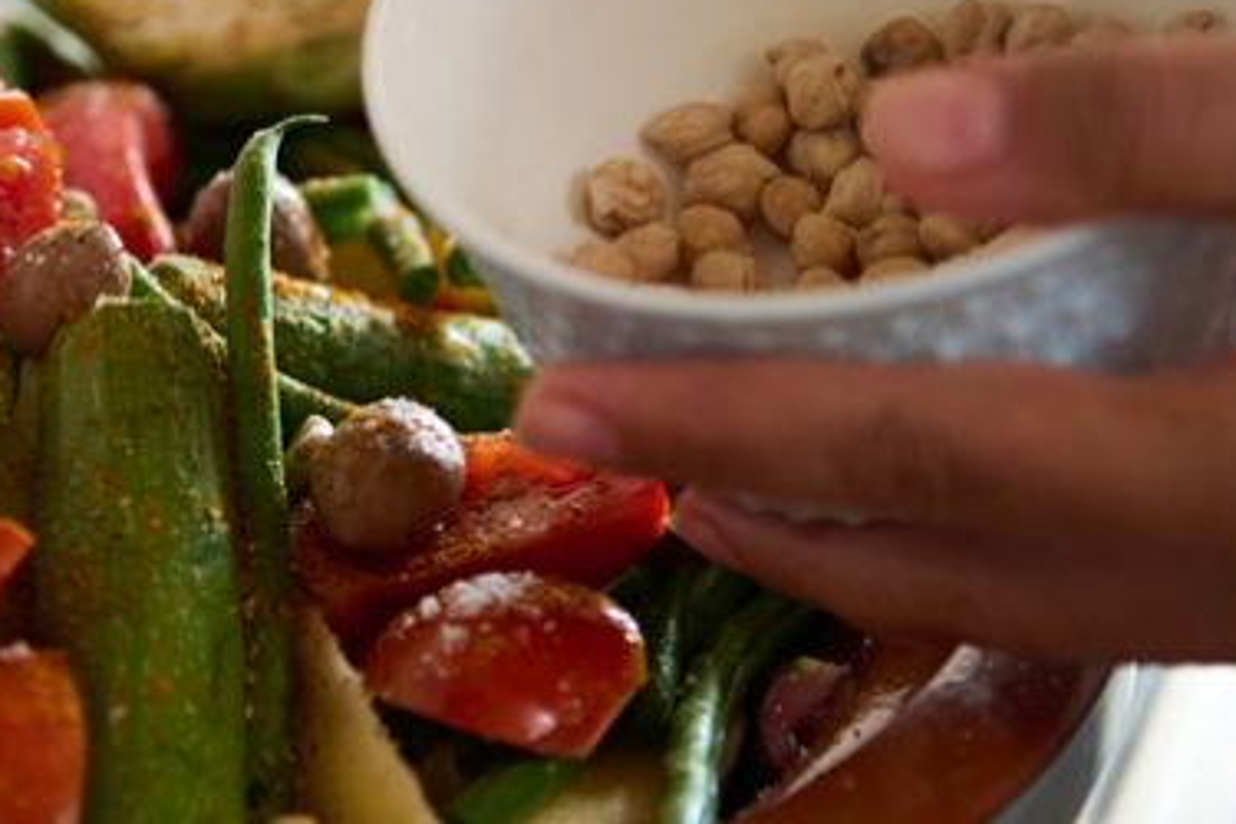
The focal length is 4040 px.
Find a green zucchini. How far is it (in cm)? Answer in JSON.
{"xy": [146, 624], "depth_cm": 48.6}
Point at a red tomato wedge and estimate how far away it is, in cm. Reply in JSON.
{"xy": [492, 535], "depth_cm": 50.8}
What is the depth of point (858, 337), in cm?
43.0
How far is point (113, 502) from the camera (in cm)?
49.8
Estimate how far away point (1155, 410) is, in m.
0.422
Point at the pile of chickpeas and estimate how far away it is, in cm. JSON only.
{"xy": [805, 163], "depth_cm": 50.1}
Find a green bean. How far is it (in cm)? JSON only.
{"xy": [262, 472], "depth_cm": 51.2}
